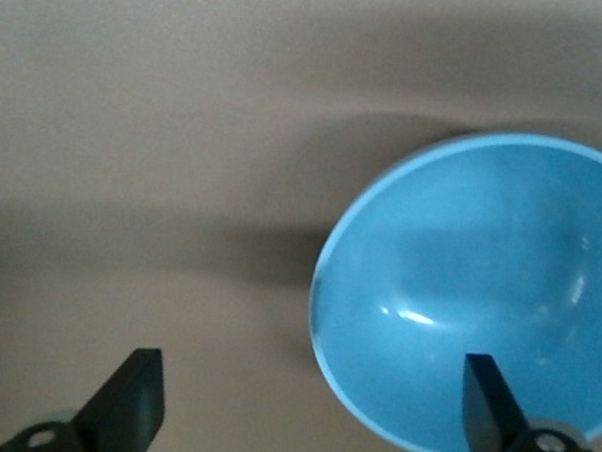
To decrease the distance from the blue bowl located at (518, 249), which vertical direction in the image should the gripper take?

up

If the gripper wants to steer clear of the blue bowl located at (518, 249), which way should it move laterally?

left

